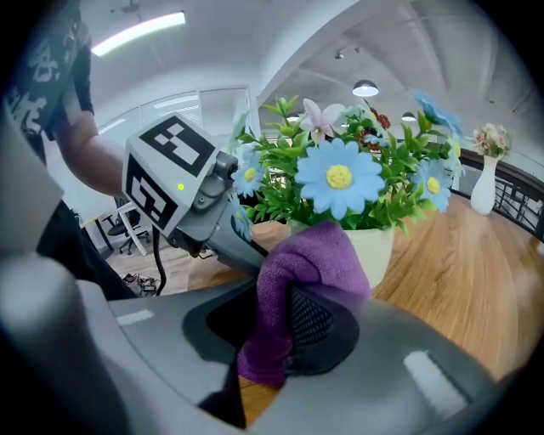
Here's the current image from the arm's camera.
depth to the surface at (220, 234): 10.8 centimeters.
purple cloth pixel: (297, 273)
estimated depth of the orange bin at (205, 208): Not in view.
